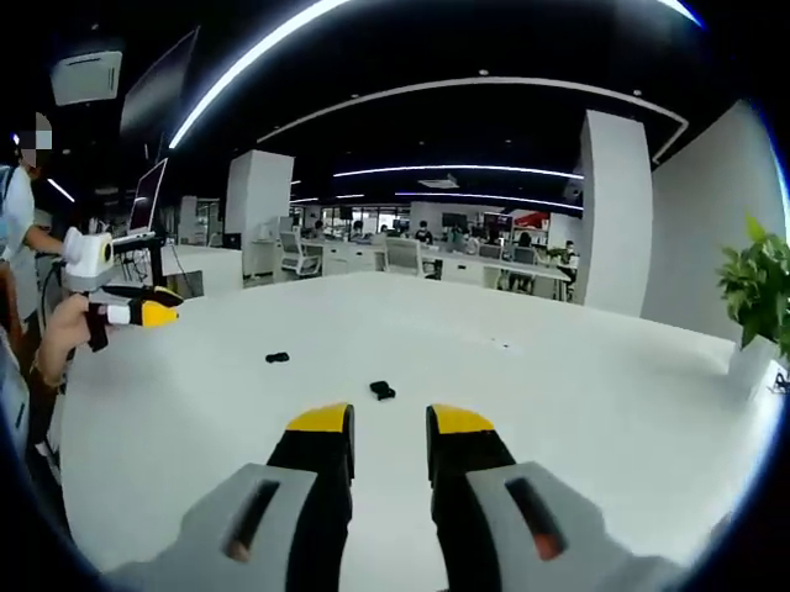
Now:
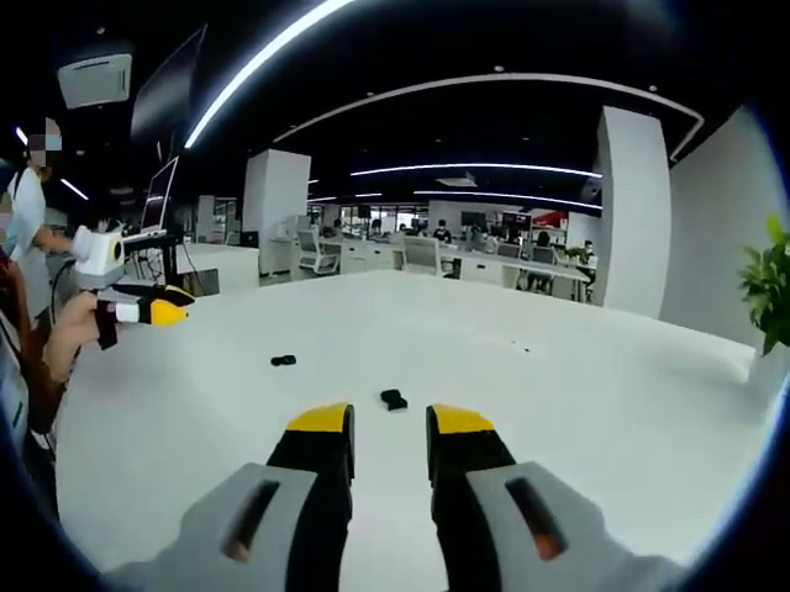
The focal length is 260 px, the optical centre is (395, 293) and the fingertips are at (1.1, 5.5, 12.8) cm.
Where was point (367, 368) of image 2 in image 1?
[355, 365]
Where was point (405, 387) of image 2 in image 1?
[393, 379]
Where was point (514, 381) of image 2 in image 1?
[500, 377]
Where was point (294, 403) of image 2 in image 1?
[291, 403]
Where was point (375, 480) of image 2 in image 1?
[374, 479]
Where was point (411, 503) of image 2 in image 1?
[410, 502]
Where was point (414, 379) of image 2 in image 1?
[403, 374]
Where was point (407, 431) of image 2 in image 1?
[404, 425]
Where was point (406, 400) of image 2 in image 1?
[394, 390]
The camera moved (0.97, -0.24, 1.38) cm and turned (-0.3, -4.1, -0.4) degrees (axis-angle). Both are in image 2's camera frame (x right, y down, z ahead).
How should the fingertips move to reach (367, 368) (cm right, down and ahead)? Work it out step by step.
Match in image 1: (355, 365)
Lens distortion: small
Corrected for the turn = (355, 365) rotated by (0.3, 4.1, 0.4) degrees = (373, 363)
Parallax in x = 373 − 367 = 6 px, too small to triangulate
Depth ≈ 32.8 cm
Right of the camera ≈ -3.7 cm
Down from the camera ≈ 9.8 cm
Offset = (right, down, depth) − fingertips = (-3.7, 9.8, 32.8) − (1.1, 5.5, 12.8) = (-4.8, 4.3, 20.0) cm
Between the fingers? no
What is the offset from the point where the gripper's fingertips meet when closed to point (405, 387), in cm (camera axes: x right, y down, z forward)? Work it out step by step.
Match in image 1: (393, 379)
Lens distortion: small
Corrected for the turn = (393, 379) rotated by (0.3, 4.1, 0.4) degrees = (411, 378)
Parallax in y = 378 − 387 = -9 px, too small to triangulate
Depth ≈ 29.0 cm
Right of the camera ≈ 1.1 cm
Down from the camera ≈ 11.1 cm
Offset = (right, down, depth) − fingertips = (1.1, 11.1, 29.0) − (1.1, 5.5, 12.8) = (0.0, 5.6, 16.2) cm
Between the fingers? no
